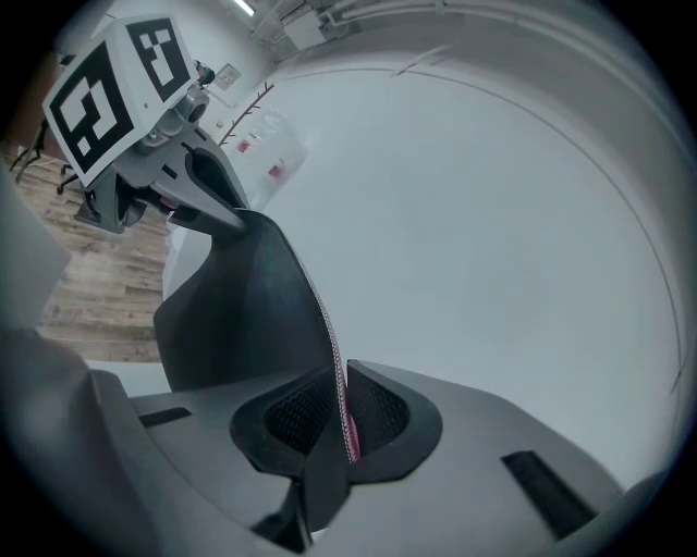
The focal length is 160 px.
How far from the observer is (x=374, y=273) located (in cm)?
50.4

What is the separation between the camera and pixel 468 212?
1.323 feet

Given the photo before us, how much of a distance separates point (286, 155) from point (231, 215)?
0.82m

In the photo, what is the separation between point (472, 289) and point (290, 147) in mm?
998

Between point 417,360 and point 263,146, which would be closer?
point 417,360

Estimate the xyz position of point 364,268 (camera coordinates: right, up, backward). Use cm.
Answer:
(5.7, 3.8, -52.0)

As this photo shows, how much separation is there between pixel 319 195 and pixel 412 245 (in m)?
0.44

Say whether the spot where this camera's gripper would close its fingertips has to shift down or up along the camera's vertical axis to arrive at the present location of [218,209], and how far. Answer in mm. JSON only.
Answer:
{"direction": "up", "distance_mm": 129}

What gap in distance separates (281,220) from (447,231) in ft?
2.24

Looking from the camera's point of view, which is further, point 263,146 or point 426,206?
point 263,146

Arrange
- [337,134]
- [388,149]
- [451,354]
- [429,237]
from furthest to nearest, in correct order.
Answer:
1. [337,134]
2. [388,149]
3. [429,237]
4. [451,354]

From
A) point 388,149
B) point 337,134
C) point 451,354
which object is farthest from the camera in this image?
point 337,134

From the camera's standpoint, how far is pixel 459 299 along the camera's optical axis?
0.39 m

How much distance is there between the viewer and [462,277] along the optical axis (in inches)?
15.55

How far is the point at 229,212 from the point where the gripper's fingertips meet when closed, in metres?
0.19

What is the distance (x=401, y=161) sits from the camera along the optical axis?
514 mm

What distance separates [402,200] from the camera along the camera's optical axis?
49.6 centimetres

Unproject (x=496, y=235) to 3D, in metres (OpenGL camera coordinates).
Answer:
(0.424, 0.127, -0.364)

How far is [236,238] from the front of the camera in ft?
0.51

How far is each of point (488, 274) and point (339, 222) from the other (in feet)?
1.66

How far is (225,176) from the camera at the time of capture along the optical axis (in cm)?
15.4

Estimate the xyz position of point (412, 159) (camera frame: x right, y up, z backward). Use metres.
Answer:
(0.240, 0.441, -0.498)

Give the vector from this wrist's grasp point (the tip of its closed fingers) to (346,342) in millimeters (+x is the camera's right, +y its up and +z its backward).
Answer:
(8, -146, -400)

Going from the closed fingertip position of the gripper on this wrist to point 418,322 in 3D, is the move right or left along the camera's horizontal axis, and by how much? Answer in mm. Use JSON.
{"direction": "right", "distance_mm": 208}

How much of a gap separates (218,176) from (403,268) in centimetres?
46.2

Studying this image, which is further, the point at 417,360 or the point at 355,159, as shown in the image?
the point at 355,159

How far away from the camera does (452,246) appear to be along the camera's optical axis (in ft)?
1.36
